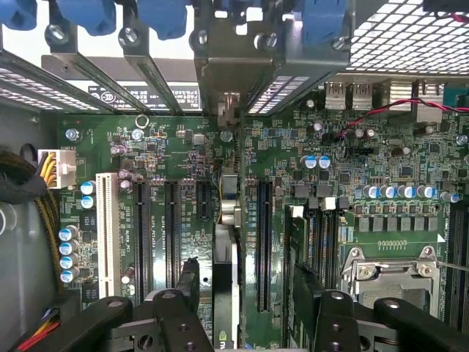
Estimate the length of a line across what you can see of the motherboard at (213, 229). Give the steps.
Actual size: about 26.2 cm
Edge pixels: (76, 234), (449, 223)
Size in pixels = sqrt((449 - 76)^2 + (234 - 223)^2) = 373 px
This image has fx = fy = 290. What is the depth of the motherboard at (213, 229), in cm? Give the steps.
Distance from the camera = focal length * actual size / size in pixels = 290 * 26.2 / 373 = 20.4 cm
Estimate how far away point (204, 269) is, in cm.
19.8
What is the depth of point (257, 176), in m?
0.197
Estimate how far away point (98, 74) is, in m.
0.105
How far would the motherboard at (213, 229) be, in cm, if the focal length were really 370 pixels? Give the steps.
Distance from the camera = focal length * actual size / size in pixels = 370 * 26.2 / 373 = 26.0 cm
